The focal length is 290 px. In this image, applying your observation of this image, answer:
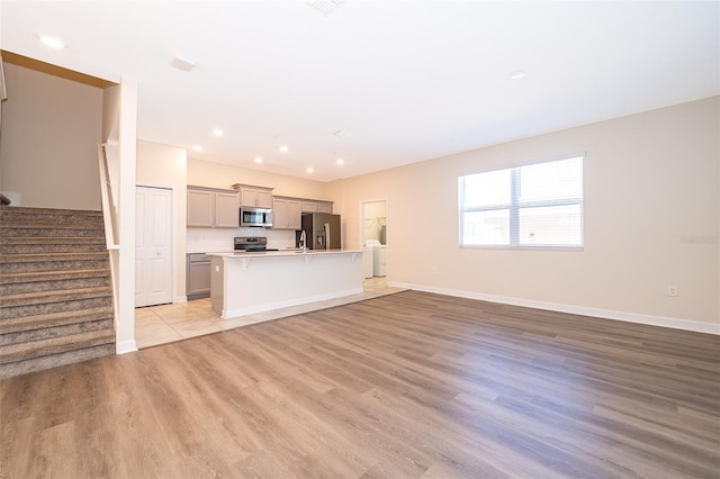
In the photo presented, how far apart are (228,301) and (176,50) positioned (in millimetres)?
3148

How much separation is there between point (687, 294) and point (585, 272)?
1.06m

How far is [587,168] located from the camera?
4.37 meters

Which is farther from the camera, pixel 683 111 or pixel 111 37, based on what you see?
pixel 683 111

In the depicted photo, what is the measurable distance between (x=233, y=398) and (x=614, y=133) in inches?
228

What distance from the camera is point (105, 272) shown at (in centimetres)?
356

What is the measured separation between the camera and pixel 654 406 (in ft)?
6.64

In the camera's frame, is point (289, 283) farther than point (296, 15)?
Yes

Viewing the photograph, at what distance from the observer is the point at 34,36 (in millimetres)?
2496

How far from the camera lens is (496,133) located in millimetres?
4738

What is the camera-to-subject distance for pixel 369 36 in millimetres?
2443

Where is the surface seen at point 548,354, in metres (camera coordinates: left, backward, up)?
(-1.94, -2.94, -1.18)

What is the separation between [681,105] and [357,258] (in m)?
5.35

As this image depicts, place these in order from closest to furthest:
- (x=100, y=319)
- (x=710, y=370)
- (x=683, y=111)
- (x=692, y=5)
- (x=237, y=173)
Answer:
(x=692, y=5), (x=710, y=370), (x=100, y=319), (x=683, y=111), (x=237, y=173)

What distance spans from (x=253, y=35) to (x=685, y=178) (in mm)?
5331

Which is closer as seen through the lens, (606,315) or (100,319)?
(100,319)

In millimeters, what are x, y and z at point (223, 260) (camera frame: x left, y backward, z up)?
(2079, -4348, -317)

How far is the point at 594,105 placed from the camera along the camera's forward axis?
373cm

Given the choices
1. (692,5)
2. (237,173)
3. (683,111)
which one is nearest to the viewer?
(692,5)

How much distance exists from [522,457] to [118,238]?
4.09 m

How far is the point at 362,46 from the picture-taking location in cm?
257

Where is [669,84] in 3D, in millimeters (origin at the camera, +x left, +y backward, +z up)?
(-3537, -3262, 1766)

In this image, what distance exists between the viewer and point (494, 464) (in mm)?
1520
